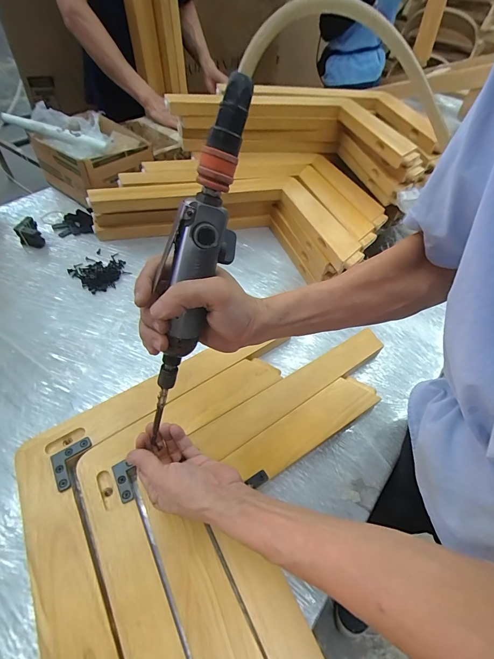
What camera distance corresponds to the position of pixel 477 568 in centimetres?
22.9

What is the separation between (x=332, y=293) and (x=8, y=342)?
20.91 inches

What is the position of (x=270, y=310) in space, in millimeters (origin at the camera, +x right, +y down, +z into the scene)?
(22, -18, 308)

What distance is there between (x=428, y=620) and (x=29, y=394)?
53.1cm

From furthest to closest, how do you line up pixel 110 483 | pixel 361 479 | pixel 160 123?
pixel 160 123
pixel 361 479
pixel 110 483

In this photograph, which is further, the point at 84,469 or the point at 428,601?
the point at 84,469

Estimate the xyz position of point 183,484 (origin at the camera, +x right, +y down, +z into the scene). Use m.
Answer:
(-0.060, 0.147, 0.313)

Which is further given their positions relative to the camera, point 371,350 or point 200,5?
point 200,5

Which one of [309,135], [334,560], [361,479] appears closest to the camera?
[334,560]

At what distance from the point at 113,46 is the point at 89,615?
1.218 meters

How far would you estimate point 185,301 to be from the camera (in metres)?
0.259

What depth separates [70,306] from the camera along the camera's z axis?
607 mm

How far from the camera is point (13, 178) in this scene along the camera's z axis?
7.196 ft

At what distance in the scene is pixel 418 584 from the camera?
0.222m

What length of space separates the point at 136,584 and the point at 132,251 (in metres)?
0.592

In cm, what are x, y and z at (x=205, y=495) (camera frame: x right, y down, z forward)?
(-3.8, 15.3, 30.5)

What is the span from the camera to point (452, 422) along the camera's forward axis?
1.268 ft

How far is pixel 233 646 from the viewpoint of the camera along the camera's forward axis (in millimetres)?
329

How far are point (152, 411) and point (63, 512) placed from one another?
150mm

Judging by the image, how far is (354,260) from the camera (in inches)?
23.69

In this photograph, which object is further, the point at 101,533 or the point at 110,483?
the point at 110,483

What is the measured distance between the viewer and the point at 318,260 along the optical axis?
64.8cm

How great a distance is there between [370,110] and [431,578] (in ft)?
3.143
